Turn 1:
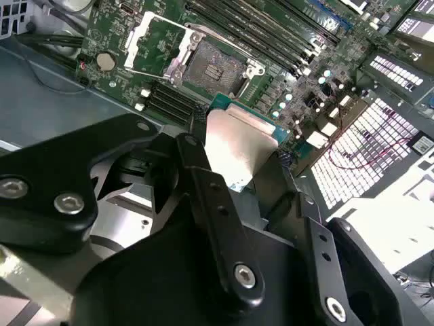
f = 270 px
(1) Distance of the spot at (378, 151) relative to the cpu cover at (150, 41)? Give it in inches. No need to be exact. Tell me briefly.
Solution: Somewhere around 10in.
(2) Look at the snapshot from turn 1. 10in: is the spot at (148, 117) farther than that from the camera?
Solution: yes
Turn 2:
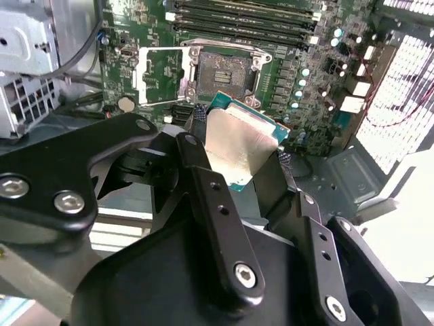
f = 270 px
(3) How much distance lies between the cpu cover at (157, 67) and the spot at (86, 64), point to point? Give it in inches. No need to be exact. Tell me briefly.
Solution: 4in or so.
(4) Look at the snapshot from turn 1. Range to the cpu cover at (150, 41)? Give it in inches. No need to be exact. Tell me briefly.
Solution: About 12in.
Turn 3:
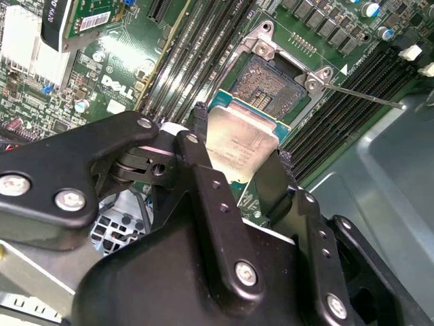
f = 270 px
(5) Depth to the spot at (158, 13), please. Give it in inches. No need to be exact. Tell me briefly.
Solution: That's 7in.
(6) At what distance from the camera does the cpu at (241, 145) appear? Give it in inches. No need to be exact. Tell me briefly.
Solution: 6in, roughly.
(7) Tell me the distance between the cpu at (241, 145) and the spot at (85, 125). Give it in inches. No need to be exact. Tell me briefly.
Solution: Close to 3in.
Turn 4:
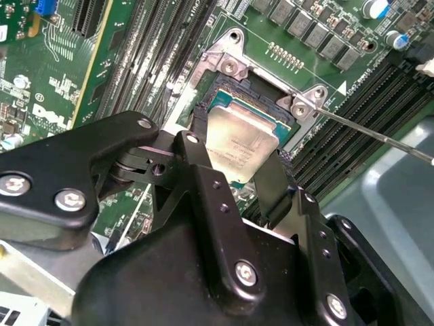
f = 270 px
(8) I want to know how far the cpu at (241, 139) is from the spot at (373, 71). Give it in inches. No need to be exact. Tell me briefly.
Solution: Best guess: 3in.
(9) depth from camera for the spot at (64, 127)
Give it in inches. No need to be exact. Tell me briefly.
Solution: Depth: 7in.
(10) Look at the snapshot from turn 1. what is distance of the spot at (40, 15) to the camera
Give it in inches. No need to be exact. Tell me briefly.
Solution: Looks like 12in.
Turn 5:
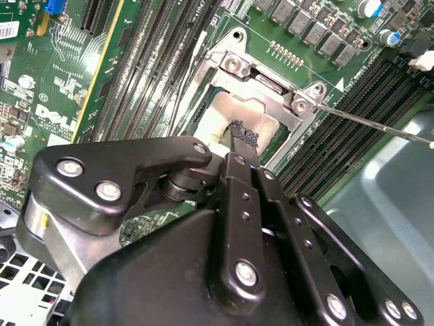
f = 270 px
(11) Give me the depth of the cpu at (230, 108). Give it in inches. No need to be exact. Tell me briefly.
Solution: Close to 6in.
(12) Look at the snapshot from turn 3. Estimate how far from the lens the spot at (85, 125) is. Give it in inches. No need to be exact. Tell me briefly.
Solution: Its depth is about 3in.
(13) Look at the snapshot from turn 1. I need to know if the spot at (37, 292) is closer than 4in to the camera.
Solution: yes
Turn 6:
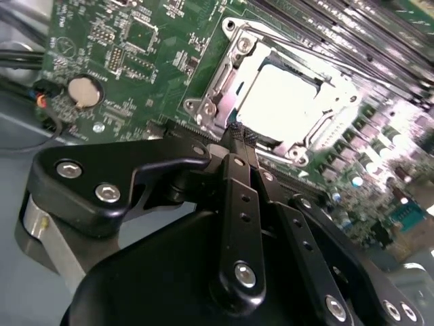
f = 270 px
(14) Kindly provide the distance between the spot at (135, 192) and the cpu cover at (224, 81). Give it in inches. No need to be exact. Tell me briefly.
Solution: Looks like 4in.
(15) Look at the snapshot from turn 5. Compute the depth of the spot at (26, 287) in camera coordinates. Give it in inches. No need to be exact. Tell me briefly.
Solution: Maybe 9in.
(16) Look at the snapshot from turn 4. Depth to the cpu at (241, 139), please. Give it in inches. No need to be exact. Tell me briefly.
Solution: Close to 6in.
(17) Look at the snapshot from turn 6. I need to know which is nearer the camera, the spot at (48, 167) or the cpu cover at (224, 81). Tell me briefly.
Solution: The spot at (48, 167) sits closer.
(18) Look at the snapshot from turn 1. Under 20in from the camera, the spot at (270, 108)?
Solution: yes
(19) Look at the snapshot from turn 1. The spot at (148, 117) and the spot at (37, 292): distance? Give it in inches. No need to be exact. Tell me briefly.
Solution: Roughly 12in in a straight line.
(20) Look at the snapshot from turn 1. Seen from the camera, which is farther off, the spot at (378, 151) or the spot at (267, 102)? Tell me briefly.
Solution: It would be the spot at (267, 102).
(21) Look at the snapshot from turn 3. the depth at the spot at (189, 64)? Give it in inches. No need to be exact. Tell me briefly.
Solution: About 8in.
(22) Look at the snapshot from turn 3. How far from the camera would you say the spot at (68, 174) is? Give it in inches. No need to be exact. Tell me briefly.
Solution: Looks like 3in.
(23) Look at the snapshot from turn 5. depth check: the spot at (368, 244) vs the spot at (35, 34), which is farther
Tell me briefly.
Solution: the spot at (368, 244)
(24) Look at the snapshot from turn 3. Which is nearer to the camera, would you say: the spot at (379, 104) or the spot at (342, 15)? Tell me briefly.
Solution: It's the spot at (342, 15).
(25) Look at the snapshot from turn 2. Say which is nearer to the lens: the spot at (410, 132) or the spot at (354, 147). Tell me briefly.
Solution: The spot at (410, 132), by the look of it.
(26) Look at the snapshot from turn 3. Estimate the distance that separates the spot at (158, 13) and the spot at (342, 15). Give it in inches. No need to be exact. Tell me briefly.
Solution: 5in
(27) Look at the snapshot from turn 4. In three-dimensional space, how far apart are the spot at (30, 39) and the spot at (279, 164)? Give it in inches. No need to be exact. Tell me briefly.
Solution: The distance is about 6in.
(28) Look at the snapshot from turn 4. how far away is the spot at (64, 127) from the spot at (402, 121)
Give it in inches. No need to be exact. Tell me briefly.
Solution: I get 8in.
